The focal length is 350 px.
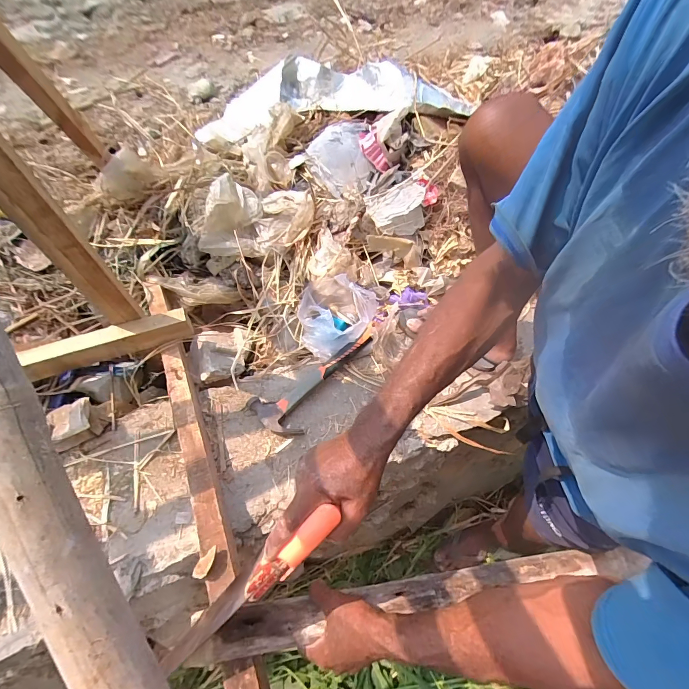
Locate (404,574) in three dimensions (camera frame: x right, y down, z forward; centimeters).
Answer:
(18.8, 72.2, 109.8)

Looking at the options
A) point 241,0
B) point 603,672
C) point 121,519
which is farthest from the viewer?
point 241,0

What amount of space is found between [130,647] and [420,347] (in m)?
0.373

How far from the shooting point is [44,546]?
0.886 ft

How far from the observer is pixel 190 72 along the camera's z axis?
1.639 m

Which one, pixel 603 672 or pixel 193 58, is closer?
pixel 603 672

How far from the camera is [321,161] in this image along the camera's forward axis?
1.013 meters

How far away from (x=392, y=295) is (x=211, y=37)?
1769mm

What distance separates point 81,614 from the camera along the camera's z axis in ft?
0.901

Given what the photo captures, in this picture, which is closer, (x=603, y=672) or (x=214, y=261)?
(x=603, y=672)

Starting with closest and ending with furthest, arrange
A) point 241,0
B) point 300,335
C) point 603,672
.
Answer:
point 603,672 → point 300,335 → point 241,0

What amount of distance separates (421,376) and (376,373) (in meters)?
0.410

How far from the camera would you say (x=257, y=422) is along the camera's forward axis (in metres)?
0.716

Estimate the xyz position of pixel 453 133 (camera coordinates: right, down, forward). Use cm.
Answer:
(34.0, -65.8, 109.3)

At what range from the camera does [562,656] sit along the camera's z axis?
0.965 ft

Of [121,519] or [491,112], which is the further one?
[121,519]

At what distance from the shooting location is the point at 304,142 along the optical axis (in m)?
1.085

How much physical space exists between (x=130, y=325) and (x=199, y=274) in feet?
0.798

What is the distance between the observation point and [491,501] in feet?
4.044

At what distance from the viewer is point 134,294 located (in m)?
0.884

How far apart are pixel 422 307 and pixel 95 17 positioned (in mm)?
2226

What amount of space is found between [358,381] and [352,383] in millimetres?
14

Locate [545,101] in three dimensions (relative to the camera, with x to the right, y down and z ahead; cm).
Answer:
(66.5, -80.2, 115.9)
